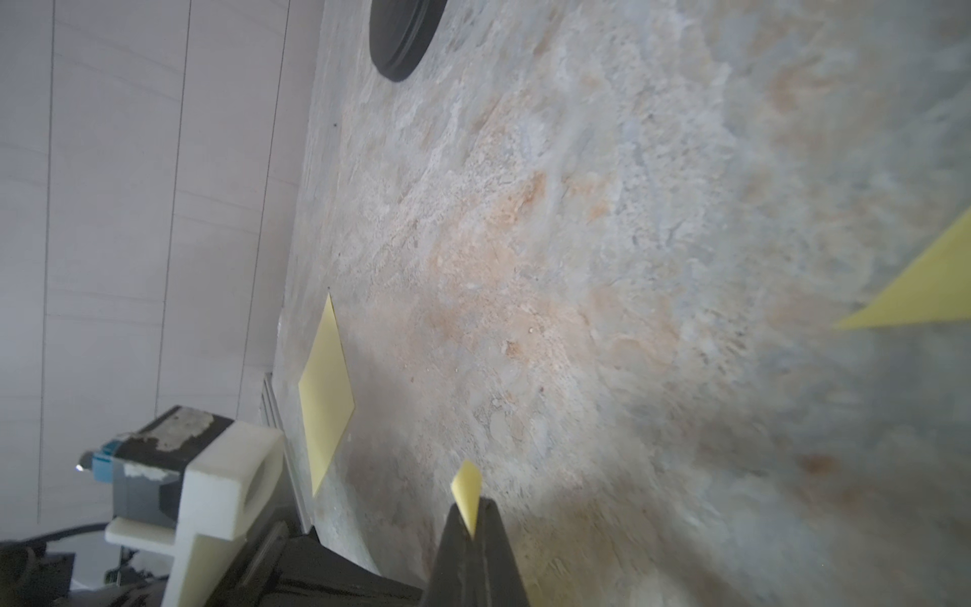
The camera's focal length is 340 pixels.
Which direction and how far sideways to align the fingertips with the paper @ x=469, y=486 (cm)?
That's 0.1 cm left.
